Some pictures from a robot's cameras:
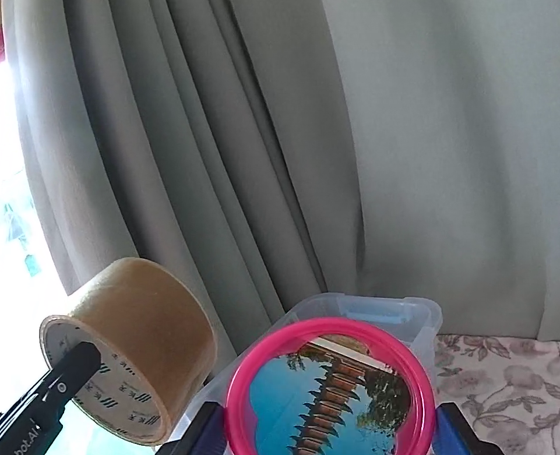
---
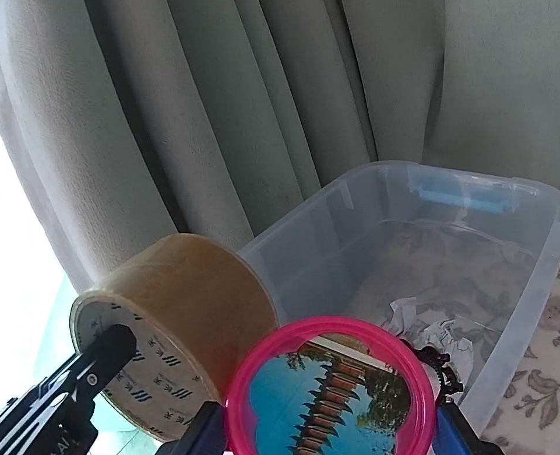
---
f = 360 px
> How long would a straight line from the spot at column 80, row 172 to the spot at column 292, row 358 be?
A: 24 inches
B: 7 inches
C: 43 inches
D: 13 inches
B
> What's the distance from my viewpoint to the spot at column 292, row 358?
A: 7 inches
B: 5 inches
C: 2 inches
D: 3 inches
B
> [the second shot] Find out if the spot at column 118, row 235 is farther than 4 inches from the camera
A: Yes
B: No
A
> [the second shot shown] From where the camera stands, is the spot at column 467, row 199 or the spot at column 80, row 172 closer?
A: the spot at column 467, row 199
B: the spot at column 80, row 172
B
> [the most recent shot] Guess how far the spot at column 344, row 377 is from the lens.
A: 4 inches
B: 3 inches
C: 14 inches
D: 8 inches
A
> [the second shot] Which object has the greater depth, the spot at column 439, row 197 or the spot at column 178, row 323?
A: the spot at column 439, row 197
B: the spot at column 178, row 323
A
